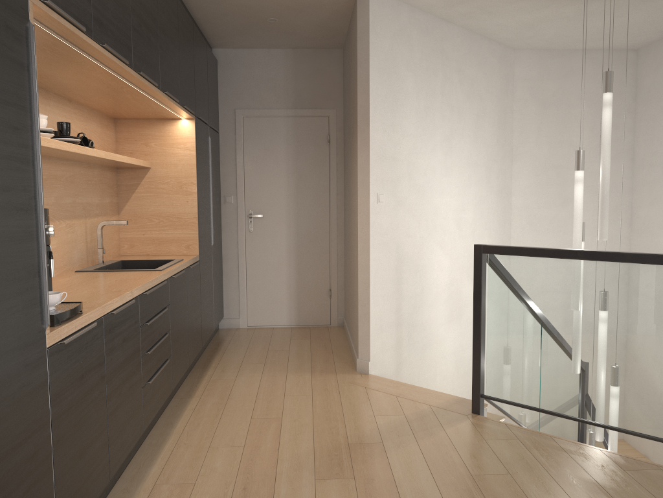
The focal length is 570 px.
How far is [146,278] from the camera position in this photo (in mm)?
3109

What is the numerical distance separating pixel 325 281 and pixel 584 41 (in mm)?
3302

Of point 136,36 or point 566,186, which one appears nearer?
point 136,36

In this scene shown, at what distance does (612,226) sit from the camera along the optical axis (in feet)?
19.0

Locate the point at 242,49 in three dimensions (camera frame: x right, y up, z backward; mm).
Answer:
(-849, 1898, -5473)

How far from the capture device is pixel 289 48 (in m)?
5.47

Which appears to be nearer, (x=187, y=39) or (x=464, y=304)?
(x=187, y=39)

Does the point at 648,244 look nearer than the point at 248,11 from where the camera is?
No

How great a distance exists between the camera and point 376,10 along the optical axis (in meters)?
4.00

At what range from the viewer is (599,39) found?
207 inches

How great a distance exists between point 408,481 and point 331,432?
65cm

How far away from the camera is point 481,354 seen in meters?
3.34

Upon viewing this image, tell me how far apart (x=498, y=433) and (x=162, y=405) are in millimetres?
1952

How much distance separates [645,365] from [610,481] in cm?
58

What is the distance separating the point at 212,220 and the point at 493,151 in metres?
2.67

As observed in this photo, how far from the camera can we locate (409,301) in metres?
4.49

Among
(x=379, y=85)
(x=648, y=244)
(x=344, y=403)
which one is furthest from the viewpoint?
(x=648, y=244)

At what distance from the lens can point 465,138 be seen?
16.4 feet

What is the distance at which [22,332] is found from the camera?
5.45ft

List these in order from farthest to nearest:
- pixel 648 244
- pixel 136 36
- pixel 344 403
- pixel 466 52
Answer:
pixel 648 244
pixel 466 52
pixel 344 403
pixel 136 36

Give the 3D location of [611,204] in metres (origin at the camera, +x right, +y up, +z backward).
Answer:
(2.81, 0.45, -5.77)

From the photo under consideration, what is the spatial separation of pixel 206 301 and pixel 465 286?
2268 millimetres

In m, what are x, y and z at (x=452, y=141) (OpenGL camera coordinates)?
(1.02, 0.91, -4.83)
